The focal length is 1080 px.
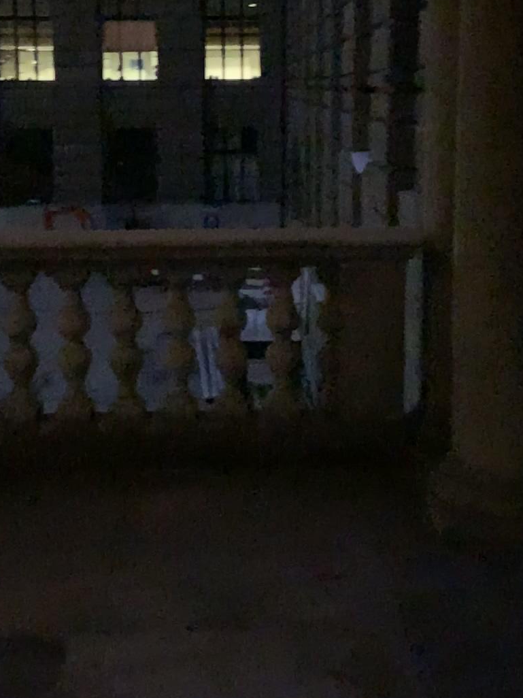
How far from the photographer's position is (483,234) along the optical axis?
12.2 ft

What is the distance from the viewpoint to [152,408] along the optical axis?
4.75 metres

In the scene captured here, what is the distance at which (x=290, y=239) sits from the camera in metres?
4.55

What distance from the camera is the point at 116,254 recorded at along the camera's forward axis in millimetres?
4567

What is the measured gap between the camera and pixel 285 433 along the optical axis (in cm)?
472

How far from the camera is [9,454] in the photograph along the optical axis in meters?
4.72

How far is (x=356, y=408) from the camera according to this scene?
467 cm

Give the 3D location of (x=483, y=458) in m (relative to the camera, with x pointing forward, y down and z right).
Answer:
(3.93, 0.39, 0.79)

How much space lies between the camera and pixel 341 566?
3.77m

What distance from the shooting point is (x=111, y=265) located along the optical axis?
461cm

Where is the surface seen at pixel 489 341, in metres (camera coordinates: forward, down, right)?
(3.81, -0.03, 0.80)

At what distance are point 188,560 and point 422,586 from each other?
0.80 metres

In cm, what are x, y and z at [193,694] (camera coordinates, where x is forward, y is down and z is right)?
(303, 92, -18)
